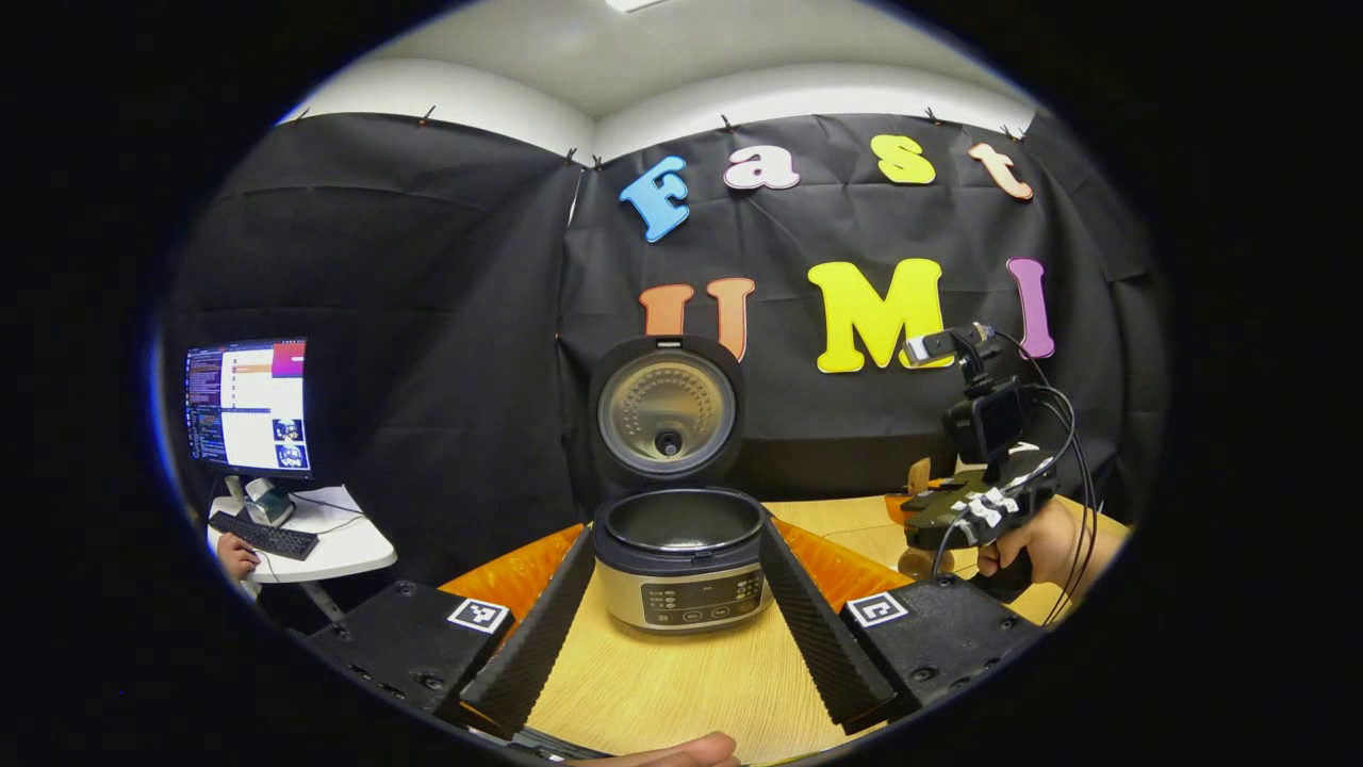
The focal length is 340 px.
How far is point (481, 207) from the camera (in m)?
0.737
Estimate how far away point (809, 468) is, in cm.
71.1
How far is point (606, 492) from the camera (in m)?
0.922
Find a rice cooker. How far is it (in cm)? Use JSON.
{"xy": [674, 525], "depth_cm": 40.8}
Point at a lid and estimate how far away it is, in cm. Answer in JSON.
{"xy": [669, 376], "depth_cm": 44.5}
